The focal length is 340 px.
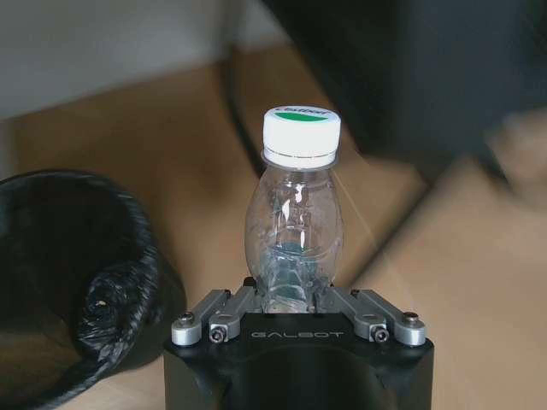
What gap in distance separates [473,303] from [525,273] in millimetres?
149

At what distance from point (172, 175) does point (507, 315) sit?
762 millimetres

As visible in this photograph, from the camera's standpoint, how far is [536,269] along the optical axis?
71.6 cm

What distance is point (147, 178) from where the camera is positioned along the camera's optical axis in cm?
74.3

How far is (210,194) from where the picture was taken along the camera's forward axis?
29.19 inches

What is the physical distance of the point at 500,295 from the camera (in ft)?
2.254

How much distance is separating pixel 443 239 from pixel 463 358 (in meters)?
0.239

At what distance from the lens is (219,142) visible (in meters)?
0.786

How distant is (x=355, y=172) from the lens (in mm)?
779

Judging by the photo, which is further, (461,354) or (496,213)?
(496,213)

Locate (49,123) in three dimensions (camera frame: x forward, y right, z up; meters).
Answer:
(0.760, -0.502, 0.193)

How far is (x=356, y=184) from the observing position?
2.528ft

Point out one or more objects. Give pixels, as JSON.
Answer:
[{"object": "small clear bottle", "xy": [294, 231]}, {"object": "black-bagged bin", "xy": [72, 282]}]

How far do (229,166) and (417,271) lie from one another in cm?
46.6

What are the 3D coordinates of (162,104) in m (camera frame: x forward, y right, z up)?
(0.806, -0.257, 0.249)

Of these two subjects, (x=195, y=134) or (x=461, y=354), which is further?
(x=195, y=134)

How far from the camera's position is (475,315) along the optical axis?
2.181ft
